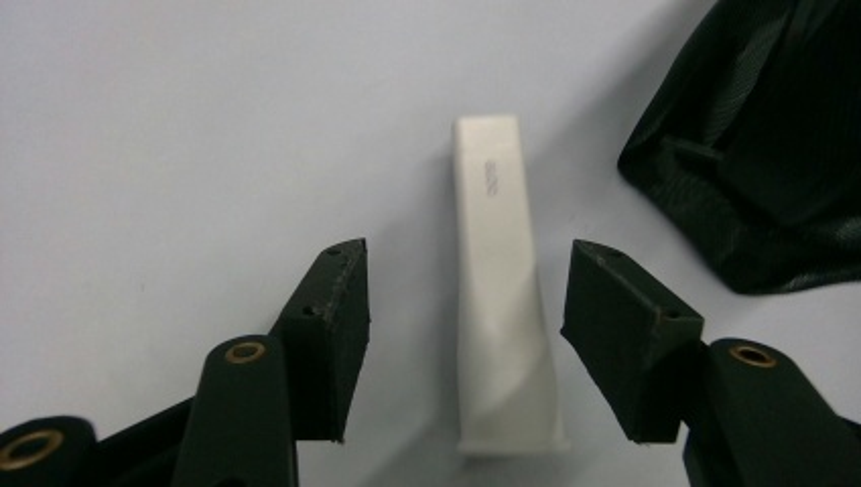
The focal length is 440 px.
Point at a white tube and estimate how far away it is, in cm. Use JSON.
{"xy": [506, 376], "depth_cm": 9.7}
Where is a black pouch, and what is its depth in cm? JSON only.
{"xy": [740, 157], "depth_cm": 8.9}
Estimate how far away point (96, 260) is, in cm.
14.0
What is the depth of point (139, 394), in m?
0.127
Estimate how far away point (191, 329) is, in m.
0.132
